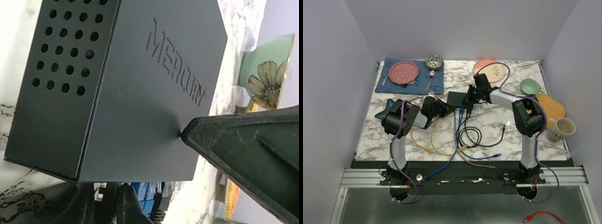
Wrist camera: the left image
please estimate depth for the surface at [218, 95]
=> about 0.409 m
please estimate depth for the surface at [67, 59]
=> about 0.097 m
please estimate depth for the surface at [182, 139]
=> about 0.176 m
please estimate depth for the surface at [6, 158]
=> about 0.098 m
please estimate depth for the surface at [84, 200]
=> about 0.117 m
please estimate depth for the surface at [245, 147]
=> about 0.179 m
